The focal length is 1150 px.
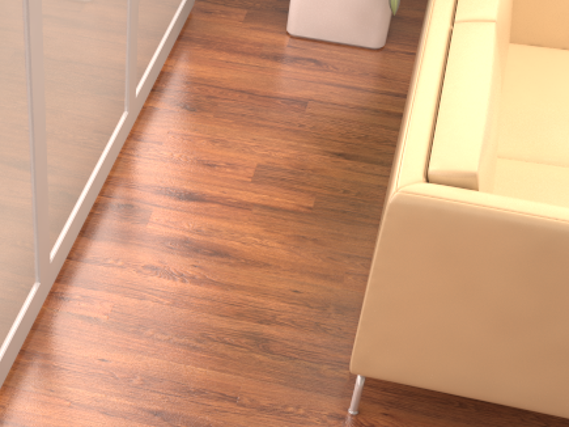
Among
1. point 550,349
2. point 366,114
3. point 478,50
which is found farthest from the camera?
point 366,114

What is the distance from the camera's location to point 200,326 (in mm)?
3669

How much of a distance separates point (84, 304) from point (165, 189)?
694 mm

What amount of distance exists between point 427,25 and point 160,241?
1.10 m

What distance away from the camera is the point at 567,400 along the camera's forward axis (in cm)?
325

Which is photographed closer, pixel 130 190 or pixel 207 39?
pixel 130 190

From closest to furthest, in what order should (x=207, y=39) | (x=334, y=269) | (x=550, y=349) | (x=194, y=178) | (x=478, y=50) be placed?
(x=550, y=349), (x=478, y=50), (x=334, y=269), (x=194, y=178), (x=207, y=39)

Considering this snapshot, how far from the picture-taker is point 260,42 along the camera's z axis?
5.14m

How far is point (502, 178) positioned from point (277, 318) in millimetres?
815

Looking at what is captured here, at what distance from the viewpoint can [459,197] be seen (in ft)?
9.77

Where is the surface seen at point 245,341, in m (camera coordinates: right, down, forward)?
(-0.12, 0.40, 3.64)

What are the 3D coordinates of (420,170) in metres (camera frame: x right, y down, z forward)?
(0.34, -0.10, 3.05)

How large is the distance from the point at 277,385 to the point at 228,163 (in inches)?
45.8

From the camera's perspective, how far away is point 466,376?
3.26 metres

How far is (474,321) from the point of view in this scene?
3148 mm

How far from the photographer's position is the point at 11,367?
343cm

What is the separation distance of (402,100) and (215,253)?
1.28 metres

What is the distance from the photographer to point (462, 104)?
10.7ft

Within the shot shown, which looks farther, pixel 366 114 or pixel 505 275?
pixel 366 114

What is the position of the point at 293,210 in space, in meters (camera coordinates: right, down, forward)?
(0.03, -0.01, 4.21)

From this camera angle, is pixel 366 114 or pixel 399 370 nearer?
pixel 399 370

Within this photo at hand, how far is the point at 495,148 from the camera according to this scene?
3275 mm

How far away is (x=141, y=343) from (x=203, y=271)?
16.2 inches
